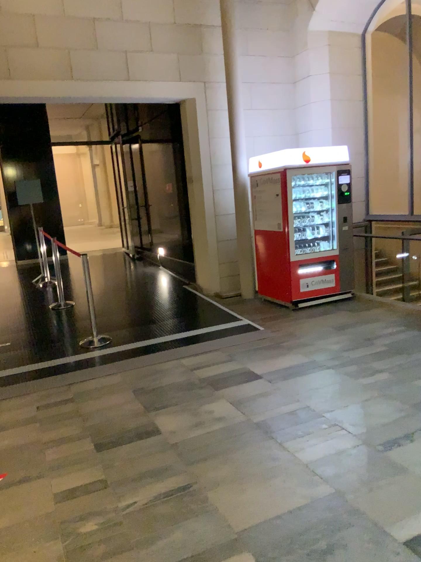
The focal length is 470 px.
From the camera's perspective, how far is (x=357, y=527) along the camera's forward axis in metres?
2.17

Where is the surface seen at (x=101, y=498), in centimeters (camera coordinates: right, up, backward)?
(-59, -122, -254)

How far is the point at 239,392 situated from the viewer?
374 cm

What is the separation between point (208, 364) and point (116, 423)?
4.18 ft

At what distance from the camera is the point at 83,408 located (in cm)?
367

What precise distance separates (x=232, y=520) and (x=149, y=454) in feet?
2.69

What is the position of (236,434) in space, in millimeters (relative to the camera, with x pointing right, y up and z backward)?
(181, -1058, -3088)

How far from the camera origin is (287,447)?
2867 millimetres

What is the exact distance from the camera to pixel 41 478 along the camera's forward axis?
9.07 ft

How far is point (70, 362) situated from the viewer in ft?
15.6

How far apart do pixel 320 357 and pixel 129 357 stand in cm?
191

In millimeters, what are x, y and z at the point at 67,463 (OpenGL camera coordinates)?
(-882, -1172, -2904)

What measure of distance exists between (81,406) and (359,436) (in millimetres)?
2116

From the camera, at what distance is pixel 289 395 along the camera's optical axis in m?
3.60

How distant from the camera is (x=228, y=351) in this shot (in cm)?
474

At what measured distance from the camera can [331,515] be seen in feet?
7.38

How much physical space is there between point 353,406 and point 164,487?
4.89 ft
